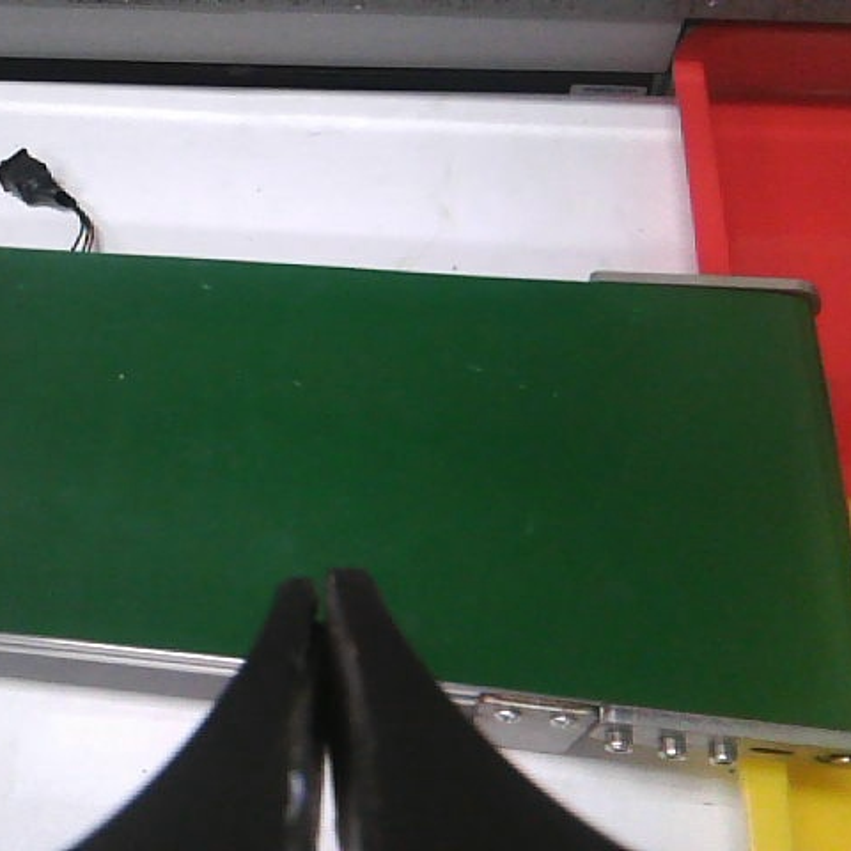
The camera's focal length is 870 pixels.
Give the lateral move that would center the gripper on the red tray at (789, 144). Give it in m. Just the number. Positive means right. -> 0.224
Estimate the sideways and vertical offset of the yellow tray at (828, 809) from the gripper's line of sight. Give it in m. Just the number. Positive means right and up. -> [0.164, -0.154]
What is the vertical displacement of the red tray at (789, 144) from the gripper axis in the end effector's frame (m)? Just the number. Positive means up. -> 0.039
